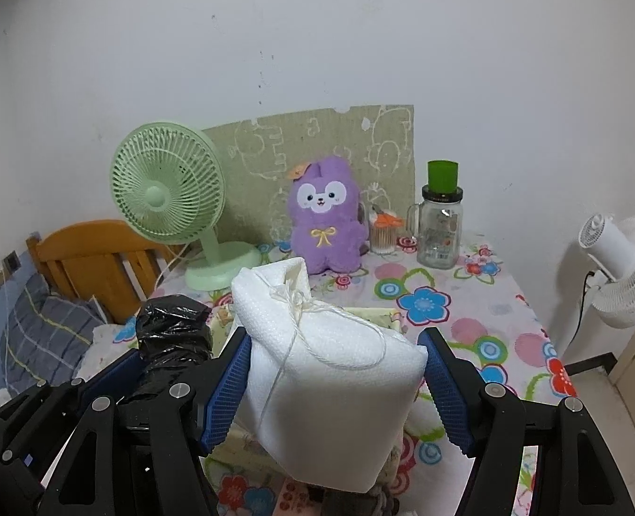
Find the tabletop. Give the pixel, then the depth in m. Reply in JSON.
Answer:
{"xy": [490, 312], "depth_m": 0.370}

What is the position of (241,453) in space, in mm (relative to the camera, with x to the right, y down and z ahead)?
(-63, 154, 187)

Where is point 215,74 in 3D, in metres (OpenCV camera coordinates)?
(-0.220, -0.380, 0.491)

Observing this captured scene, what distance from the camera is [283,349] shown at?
9.0 cm

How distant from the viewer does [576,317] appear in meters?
0.492

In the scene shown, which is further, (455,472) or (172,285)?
(172,285)

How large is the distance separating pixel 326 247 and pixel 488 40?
1.745 ft

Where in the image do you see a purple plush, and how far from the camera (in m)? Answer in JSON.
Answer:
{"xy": [323, 217], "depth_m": 0.499}

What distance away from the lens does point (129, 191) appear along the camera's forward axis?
1.282 ft

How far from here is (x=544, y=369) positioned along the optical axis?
259mm

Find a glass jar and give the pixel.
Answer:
[438,222]

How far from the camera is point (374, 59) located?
0.446m

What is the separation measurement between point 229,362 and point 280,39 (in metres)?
0.581

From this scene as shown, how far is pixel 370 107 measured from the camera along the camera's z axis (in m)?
0.497

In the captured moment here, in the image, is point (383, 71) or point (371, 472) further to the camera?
point (383, 71)

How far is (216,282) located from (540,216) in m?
0.736

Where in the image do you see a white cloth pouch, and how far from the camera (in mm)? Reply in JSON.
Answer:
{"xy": [335, 382], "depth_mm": 88}

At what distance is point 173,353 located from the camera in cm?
13.8

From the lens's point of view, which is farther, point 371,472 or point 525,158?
point 525,158

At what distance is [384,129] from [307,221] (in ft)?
0.780

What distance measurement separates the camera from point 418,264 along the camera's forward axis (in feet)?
1.672
